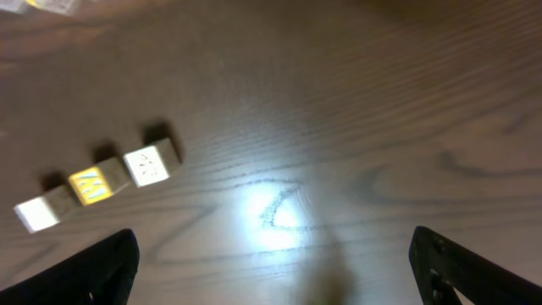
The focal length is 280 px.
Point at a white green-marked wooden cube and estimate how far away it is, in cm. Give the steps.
Position in the image: (153, 162)
Endpoints: (130, 172), (176, 154)
Size in the image = √((176 − 130)² + (172 − 154)²) = 49 px
True size ≈ 4.1 cm
Distance = focal length × true size / size in the image = 280 × 4.1 / 49 = 23.4 cm
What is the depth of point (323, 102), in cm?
22.9
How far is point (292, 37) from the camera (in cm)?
21.7
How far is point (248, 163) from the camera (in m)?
0.252
